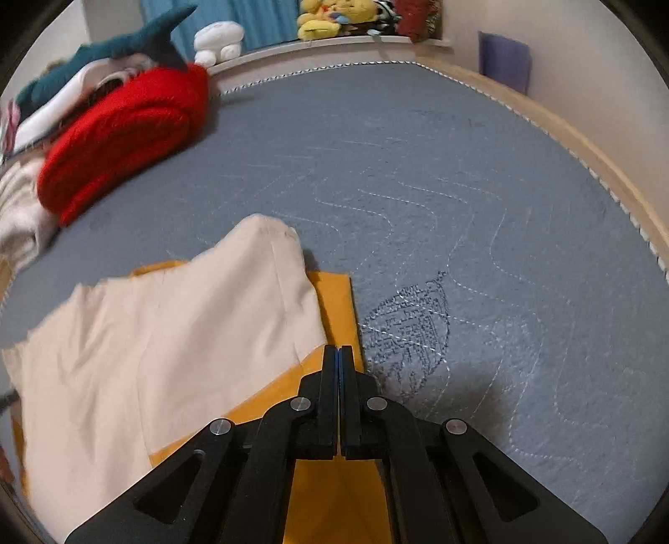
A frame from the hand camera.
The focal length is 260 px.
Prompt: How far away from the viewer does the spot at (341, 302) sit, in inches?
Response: The spot at (341, 302) sits about 7.6 inches away.

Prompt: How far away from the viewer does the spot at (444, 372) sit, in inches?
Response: The spot at (444, 372) sits about 6.3 inches away.

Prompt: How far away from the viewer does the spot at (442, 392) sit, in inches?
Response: The spot at (442, 392) sits about 6.0 inches away.

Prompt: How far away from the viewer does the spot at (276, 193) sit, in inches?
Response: The spot at (276, 193) sits about 11.7 inches away.

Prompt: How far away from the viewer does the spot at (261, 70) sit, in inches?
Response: The spot at (261, 70) sits about 27.2 inches away.

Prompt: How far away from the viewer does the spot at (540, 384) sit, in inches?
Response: The spot at (540, 384) sits about 5.4 inches away.

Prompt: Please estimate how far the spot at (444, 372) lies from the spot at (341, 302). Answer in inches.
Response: It comes to 3.6 inches.

